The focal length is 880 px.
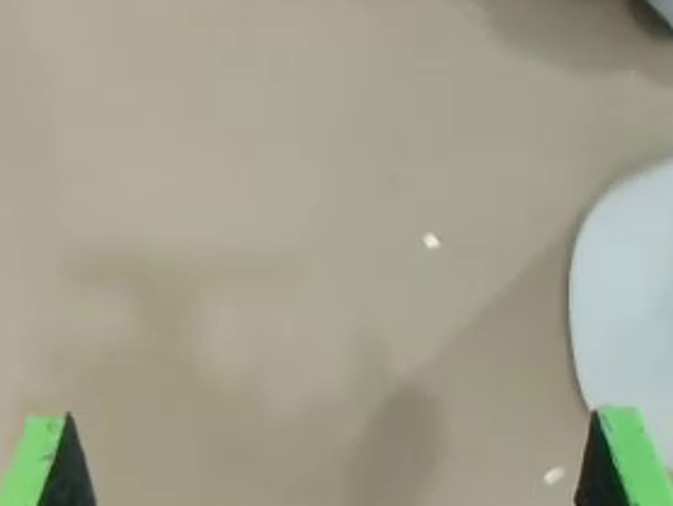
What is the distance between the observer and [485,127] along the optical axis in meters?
0.36

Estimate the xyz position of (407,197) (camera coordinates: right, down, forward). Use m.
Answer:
(0.028, -0.022, 0.352)

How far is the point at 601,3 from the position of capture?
1.234 ft

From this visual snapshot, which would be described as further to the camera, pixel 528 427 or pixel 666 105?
pixel 666 105

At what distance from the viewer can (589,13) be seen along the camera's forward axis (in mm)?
374

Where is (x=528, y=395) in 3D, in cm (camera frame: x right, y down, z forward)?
(7.9, 5.9, 35.4)

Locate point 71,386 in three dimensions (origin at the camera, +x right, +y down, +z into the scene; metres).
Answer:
(-0.101, 0.051, 0.323)

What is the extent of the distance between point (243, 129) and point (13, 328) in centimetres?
11.8

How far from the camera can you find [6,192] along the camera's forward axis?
1.062 feet

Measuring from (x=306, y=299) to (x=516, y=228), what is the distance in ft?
0.30

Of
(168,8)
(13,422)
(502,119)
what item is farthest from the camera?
(502,119)

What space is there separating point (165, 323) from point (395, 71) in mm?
137

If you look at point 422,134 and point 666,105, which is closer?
point 422,134

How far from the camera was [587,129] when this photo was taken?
36.9cm

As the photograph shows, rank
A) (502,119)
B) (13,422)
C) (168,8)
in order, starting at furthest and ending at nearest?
(502,119)
(168,8)
(13,422)

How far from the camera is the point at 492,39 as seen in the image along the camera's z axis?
0.36 metres

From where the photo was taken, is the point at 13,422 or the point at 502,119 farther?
the point at 502,119

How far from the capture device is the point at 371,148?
350 mm

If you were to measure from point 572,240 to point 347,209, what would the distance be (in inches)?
3.83

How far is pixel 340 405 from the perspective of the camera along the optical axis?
0.34m

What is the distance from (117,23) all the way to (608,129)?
0.21 meters

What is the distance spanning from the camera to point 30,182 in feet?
1.07

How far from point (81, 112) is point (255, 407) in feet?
0.43
